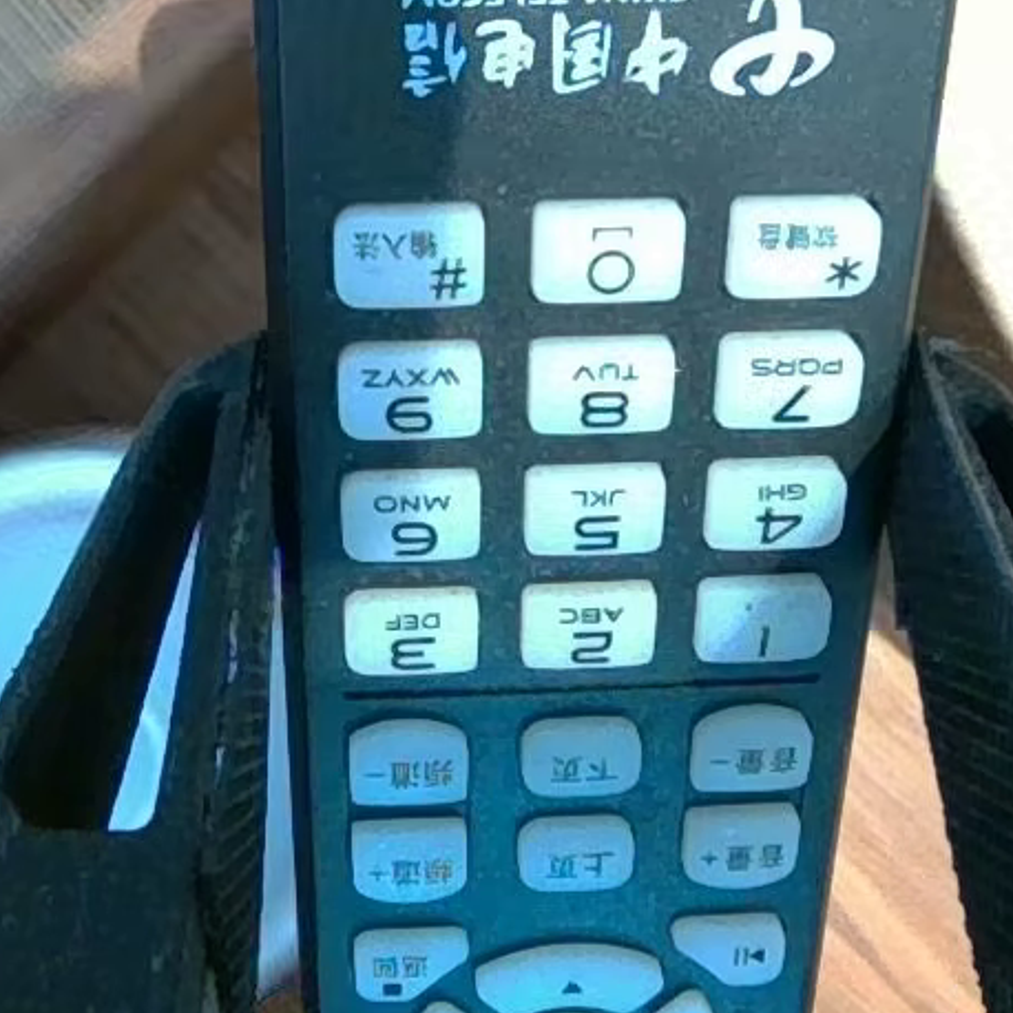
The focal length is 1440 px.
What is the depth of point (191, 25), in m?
0.167
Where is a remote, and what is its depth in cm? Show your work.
Position in the image: (613, 262)
Edges: (277, 472), (890, 472)
Apparent span = 890 - 277 = 613 px
True span ≈ 4.6 cm
Distance from the camera = focal length · true span / apparent span = 1440 · 4.6 / 613 = 10.8 cm
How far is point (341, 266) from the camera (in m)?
0.102
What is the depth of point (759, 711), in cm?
11.2
